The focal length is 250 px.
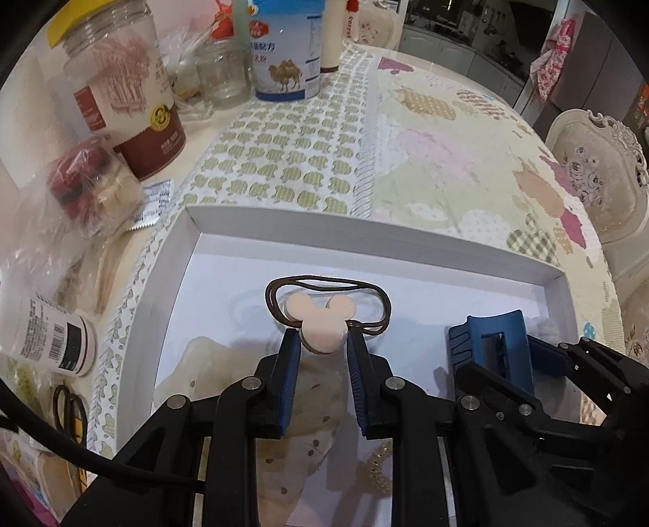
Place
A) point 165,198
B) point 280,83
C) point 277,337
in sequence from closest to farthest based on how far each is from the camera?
point 277,337 → point 165,198 → point 280,83

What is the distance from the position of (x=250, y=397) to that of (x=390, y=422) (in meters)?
0.04

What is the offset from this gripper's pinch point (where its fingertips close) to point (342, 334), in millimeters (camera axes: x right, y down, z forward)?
(10, 0, 8)

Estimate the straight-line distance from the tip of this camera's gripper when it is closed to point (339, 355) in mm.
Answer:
20

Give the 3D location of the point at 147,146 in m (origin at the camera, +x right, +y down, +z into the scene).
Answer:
(-0.187, -0.133, 0.189)

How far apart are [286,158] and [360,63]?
0.40m

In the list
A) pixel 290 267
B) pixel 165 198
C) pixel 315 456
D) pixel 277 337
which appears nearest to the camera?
pixel 315 456

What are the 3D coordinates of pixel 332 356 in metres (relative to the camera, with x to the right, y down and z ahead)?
(0.005, 0.049, 0.140)

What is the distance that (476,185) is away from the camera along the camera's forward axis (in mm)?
234

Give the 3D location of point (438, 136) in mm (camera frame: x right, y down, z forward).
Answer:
(152, -182, 272)

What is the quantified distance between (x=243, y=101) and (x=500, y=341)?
0.41 m

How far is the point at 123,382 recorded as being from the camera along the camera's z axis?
10.1 cm

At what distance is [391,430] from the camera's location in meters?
0.07

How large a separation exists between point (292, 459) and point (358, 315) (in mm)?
98

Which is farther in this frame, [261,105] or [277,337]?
[261,105]

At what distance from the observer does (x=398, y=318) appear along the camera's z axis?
0.16m

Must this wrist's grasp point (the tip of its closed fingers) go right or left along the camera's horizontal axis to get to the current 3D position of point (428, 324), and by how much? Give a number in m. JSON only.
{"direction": "right", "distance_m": 0.072}

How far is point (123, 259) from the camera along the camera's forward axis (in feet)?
0.57

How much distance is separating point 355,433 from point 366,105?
14.70 inches

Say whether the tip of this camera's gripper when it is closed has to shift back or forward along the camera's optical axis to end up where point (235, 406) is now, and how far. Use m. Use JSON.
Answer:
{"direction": "back", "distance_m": 0.065}

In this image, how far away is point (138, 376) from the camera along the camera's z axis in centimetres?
11.5

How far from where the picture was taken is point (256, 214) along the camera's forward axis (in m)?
0.16

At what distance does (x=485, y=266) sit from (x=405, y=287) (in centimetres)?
7.5

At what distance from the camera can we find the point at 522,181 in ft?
0.84

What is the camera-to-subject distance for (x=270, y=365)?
9.2 cm

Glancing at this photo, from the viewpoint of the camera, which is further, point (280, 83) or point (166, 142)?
point (280, 83)

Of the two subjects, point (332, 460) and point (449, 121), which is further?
point (449, 121)
